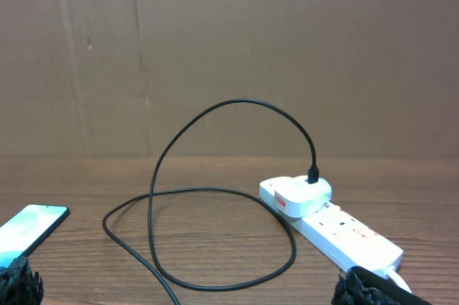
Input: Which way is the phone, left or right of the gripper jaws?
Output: Left, that's it.
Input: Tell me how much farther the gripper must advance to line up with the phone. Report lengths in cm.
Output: The phone is 25.5 centimeters ahead.
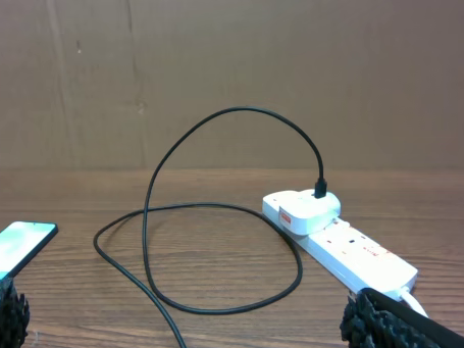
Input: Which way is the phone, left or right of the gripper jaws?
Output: Left, that's it.
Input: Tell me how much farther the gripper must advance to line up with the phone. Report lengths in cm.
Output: The phone is 25.9 centimeters ahead.
